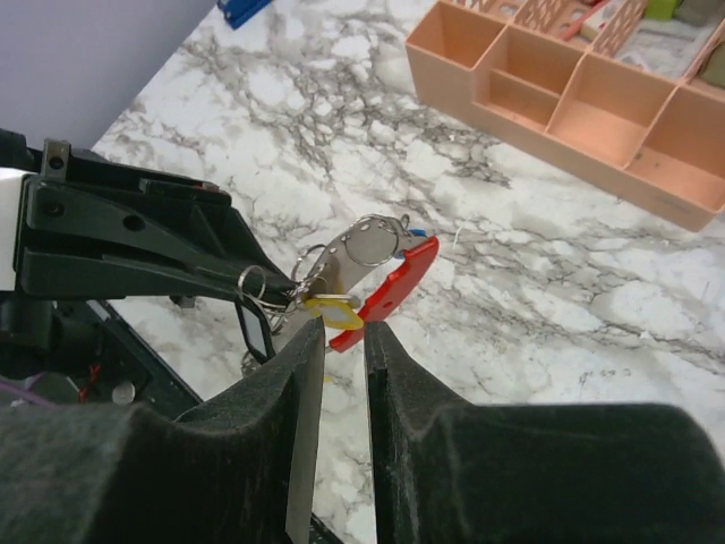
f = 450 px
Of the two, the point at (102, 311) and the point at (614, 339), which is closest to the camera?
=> the point at (614, 339)
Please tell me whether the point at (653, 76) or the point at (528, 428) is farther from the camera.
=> the point at (653, 76)
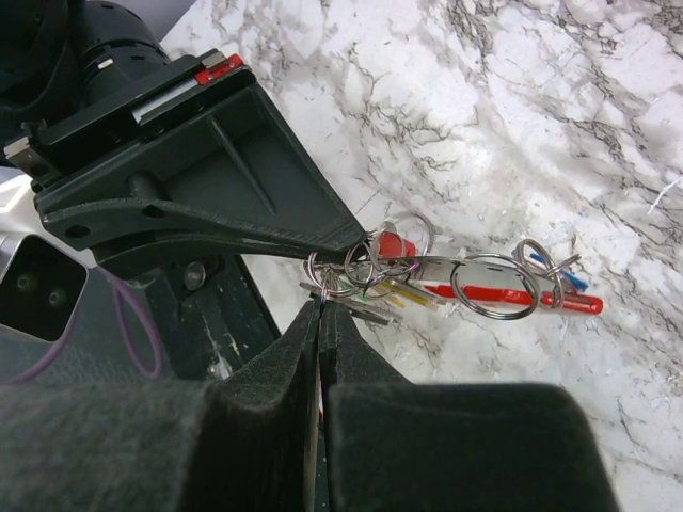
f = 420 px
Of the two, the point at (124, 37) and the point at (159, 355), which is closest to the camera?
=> the point at (124, 37)
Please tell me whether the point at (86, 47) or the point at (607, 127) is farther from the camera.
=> the point at (607, 127)
